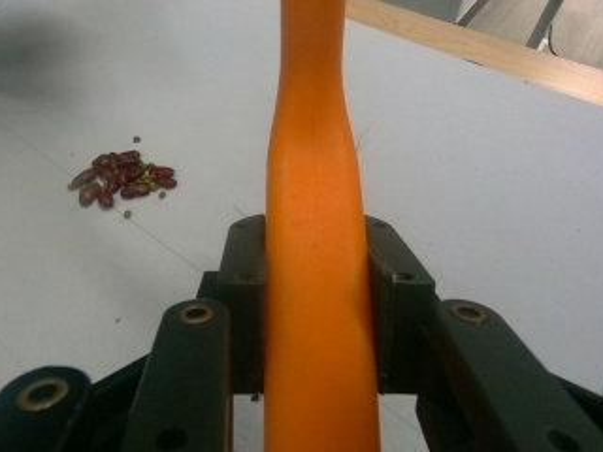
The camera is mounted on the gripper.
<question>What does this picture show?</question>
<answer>A dark robotic gripper holds a smooth orange handle-like object above a pale surface, with a small pile of dark red beans and a few smaller greenish bits off to the left.</answer>
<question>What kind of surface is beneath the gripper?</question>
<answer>It is a pale, light grey or white tabletop with a wooden edge.</answer>
<question>depth of the spot at pixel (16, 40)
(in inches) Number only.</question>
<answer>14.2</answer>
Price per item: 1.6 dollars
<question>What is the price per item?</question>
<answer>The price per item is 1.6 dollars.</answer>
